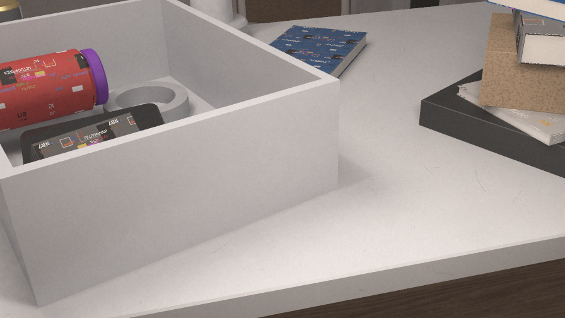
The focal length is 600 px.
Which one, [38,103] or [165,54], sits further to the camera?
[165,54]

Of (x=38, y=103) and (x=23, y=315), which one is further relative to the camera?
(x=38, y=103)

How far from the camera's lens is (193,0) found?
38.66 inches

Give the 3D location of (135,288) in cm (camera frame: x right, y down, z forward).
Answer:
(-12.1, 10.6, 49.4)

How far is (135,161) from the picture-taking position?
0.472m

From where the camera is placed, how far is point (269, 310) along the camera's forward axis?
0.499m

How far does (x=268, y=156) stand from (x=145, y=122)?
191 mm

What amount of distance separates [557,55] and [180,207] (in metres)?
0.396

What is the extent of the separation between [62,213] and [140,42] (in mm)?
445

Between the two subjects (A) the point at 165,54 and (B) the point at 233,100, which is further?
(A) the point at 165,54

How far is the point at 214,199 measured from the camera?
53.2 cm

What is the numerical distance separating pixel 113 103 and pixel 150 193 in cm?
29.9

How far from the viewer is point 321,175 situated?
23.47 inches

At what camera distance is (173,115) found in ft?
2.423

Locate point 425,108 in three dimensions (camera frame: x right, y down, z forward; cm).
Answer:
(17.1, -6.1, 72.1)

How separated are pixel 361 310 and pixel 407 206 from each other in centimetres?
125.0

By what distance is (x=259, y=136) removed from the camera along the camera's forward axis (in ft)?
1.744

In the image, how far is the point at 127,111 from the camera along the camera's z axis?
68.6 cm

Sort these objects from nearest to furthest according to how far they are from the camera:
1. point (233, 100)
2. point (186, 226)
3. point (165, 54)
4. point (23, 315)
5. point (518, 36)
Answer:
point (23, 315)
point (186, 226)
point (518, 36)
point (233, 100)
point (165, 54)

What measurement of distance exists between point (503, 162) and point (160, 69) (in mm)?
496

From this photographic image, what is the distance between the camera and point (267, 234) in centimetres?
55.3

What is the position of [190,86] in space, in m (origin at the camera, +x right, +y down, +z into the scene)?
(-0.128, -0.101, 0.838)

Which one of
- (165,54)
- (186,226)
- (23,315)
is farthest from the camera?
(165,54)
